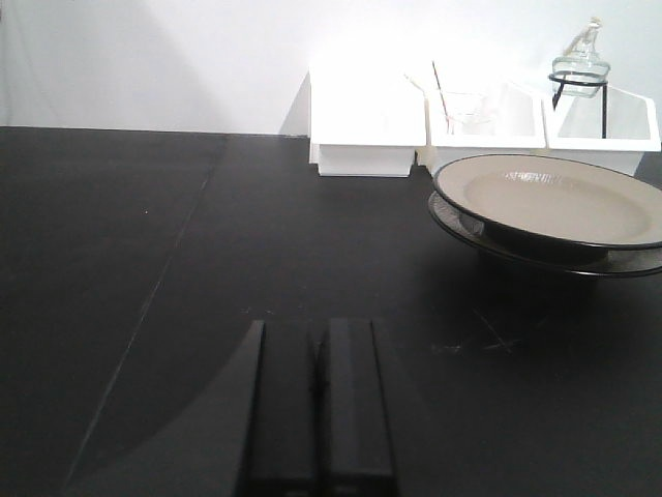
Question: Find the distance between point (385, 238) and the camera. [cm] Roughly is fine. Number only.
Answer: 56

Question: Find the distance between point (202, 467) and the camera. [cm] Roughly is fine. Number only.
Answer: 7

Question: Find the distance between point (422, 186) and the camera. [cm] Roughly is fine. Number only.
Answer: 69

Question: Find the distance between point (162, 152) and the camera. [cm] Roughly is fine. Number only.
Answer: 79

Question: Find the distance between point (445, 350) and the camera. [cm] Roughly is fine. Number only.
Answer: 39

Question: Find the distance between point (43, 348) and the camera. [cm] Roughly is fine. Number only.
Answer: 38

Question: What distance is point (561, 293) from the camera at (cm)? Roughly is fine. Number only.
Answer: 47

Question: How far does point (162, 152) sit from point (561, 293) (cm)? Roughly is fine. Number only.
Answer: 59

